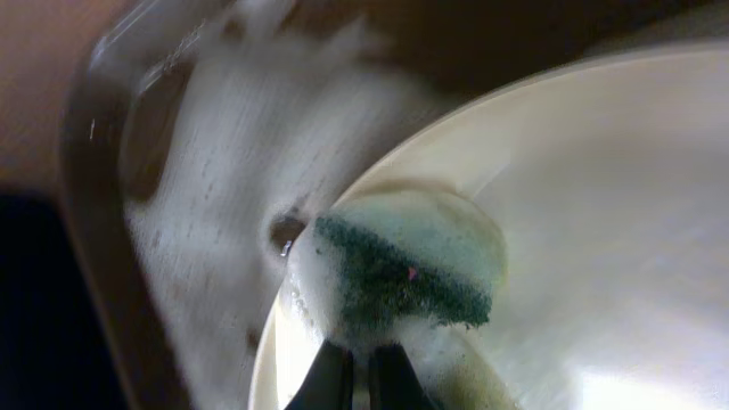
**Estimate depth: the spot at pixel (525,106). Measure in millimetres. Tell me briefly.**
Approximately 85 millimeters.

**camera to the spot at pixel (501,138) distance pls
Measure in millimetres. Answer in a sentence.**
The camera is 88 millimeters from the spot at pixel (501,138).

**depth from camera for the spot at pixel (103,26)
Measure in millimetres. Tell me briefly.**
Maybe 148 millimeters.

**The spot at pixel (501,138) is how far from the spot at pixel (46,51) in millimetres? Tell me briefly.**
Approximately 197 millimeters.

